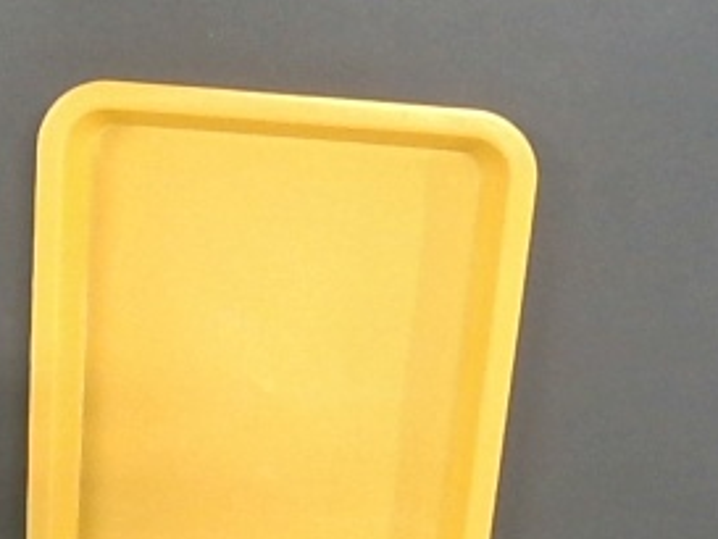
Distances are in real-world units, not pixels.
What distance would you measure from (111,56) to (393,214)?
0.580 ft

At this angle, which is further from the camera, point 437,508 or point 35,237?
point 437,508

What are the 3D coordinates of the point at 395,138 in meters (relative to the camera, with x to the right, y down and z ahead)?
(0.019, -0.071, 0.566)

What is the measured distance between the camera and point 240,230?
56.8 cm

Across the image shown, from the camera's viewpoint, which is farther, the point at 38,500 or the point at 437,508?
the point at 437,508

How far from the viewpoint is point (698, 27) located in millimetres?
573

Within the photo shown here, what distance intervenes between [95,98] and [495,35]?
217 mm

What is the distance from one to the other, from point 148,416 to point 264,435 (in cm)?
6.8

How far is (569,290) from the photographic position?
0.59 m

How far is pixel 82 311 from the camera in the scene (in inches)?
22.15

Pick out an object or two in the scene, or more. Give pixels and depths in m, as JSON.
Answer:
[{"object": "yellow tray", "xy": [419, 400], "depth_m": 0.594}]

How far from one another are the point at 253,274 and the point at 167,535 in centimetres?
16.8

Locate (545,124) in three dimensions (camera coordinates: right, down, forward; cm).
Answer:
(10.1, -7.9, 57.5)

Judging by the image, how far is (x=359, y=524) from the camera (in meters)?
0.60

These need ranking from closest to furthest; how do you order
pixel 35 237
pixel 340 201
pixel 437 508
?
pixel 35 237, pixel 340 201, pixel 437 508

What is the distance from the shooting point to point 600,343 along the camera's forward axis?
59.9cm

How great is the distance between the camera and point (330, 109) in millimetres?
539

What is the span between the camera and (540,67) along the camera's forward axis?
1.867 feet
